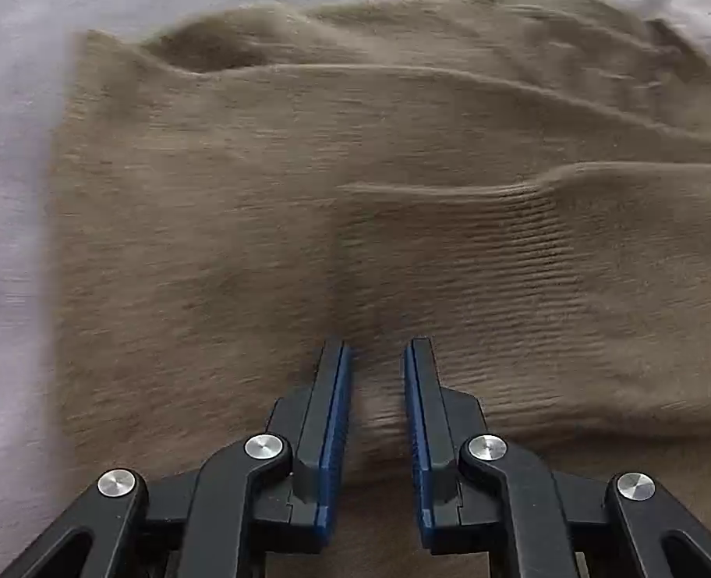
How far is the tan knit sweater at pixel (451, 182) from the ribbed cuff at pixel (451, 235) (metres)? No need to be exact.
0.02

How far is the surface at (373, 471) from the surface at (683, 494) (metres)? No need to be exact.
0.11

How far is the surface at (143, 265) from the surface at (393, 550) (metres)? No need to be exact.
0.10

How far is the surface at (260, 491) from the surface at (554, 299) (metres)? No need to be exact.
0.10

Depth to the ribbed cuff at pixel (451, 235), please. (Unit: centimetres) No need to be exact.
14

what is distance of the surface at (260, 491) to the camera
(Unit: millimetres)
76

